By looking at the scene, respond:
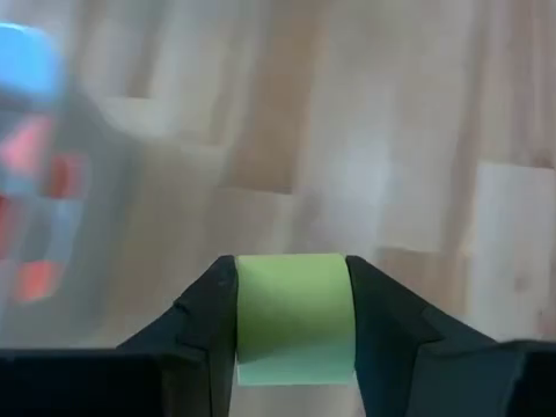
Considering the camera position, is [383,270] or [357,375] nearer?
[357,375]

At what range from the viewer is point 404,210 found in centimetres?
18.3

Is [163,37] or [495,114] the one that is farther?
[163,37]

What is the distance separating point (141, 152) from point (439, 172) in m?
0.15

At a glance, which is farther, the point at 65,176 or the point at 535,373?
the point at 65,176

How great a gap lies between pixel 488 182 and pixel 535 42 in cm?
7.7

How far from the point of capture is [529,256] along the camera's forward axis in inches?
6.89

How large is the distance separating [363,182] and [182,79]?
114 millimetres

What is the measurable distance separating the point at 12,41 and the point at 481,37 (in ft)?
0.70

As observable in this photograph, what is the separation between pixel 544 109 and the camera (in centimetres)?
18.7

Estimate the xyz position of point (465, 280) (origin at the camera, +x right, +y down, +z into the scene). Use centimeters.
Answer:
(8.5, 3.3, 17.5)

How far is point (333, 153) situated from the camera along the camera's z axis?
7.54 inches

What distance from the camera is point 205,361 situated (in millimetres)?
61

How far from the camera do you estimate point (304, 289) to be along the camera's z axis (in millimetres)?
88

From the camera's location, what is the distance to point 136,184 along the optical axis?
0.650 ft

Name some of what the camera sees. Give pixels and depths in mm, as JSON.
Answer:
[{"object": "yellow-green block", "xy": [292, 304], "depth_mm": 86}]

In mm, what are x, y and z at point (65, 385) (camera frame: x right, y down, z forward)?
(-20, 17, 34)

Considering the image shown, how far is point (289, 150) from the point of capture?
0.19m
